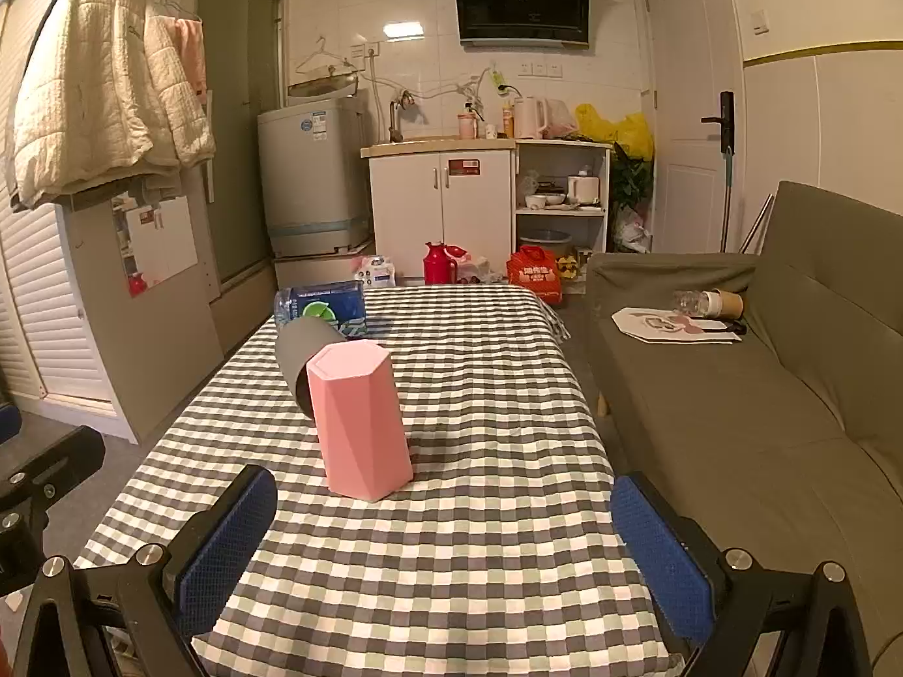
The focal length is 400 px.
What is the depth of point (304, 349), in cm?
32.4
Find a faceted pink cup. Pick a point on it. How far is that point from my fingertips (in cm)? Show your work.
Where the fingertips would meet: pixel (449, 464), depth ≈ 12.9 cm
Faceted pink cup: pixel (356, 411), depth ≈ 23.4 cm
Forward = object depth - fingertip depth = 23.4 - 12.9 = 10.5 cm
Right of the fingertips ≈ -5.4 cm
Down from the fingertips ≈ -0.2 cm
Straight-line distance = sqrt(forward^2 + right^2 + down^2) = sqrt(10.5^2 + (-5.4)^2 + (-0.2)^2) = 11.8 cm
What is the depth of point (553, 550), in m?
0.215
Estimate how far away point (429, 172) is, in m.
1.823
